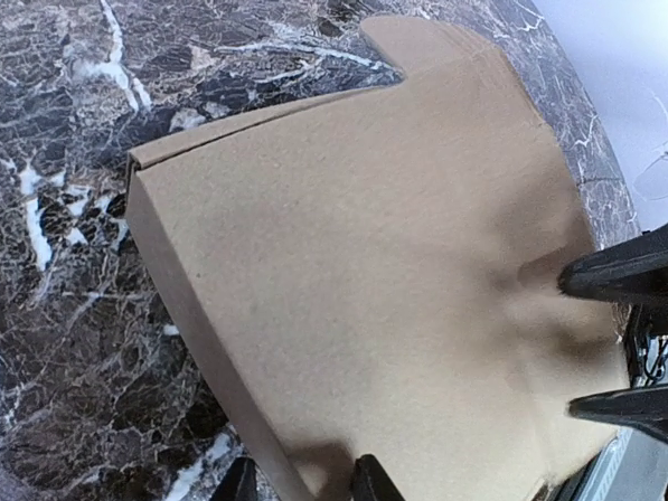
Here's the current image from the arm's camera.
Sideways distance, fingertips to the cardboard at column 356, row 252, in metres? right: 0.013
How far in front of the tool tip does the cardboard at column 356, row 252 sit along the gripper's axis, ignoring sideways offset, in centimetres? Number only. 3.5
